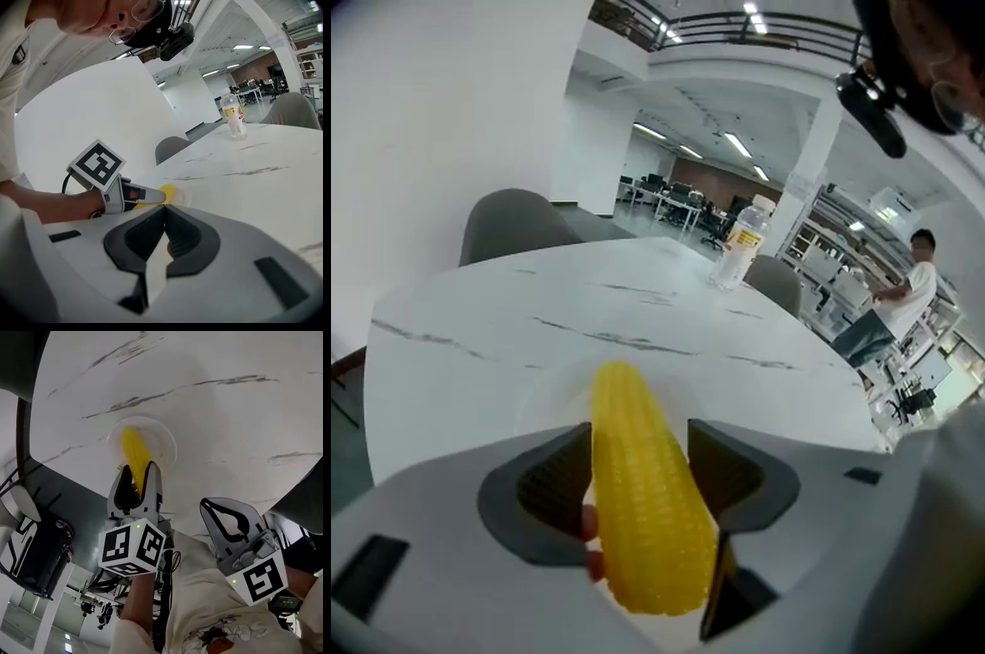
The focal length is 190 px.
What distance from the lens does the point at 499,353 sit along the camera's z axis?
143 mm

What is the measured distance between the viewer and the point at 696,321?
0.29 metres

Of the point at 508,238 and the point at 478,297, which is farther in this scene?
the point at 508,238

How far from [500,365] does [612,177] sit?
4927 millimetres

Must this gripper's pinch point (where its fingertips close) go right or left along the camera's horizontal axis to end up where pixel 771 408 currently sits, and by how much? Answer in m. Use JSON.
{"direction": "right", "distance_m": 0.141}

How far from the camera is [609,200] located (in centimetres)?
390.9

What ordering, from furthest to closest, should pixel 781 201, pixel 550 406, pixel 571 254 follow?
1. pixel 781 201
2. pixel 571 254
3. pixel 550 406

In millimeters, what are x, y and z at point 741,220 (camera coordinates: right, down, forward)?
(157, -194, 319)

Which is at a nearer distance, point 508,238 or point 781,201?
point 508,238

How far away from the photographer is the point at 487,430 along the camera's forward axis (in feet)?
0.32

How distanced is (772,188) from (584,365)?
245.67 inches

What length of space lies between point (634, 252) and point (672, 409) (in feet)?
1.15

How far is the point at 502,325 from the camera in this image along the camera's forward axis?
16.4 centimetres

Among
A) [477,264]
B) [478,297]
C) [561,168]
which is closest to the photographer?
[478,297]

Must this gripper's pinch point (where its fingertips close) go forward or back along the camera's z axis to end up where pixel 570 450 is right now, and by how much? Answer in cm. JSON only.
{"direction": "back", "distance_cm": 3.2}

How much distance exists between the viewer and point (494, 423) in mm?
104

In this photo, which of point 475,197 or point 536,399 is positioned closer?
point 536,399

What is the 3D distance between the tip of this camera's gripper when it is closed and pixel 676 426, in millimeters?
62

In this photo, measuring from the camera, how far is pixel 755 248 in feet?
1.07

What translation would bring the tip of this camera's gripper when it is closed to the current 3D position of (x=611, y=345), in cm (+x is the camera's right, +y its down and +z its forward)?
(-4.4, -3.3, 8.9)

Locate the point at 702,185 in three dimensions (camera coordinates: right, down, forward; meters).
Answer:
(1.358, -4.069, 4.857)

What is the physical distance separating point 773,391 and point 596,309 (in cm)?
25.1

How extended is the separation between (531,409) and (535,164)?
46.22 inches

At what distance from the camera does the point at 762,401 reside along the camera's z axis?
212 millimetres

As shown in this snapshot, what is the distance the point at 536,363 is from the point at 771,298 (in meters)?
0.83

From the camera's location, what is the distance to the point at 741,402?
0.20m

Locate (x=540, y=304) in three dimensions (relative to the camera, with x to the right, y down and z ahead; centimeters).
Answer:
(-14.1, -2.7, 20.5)
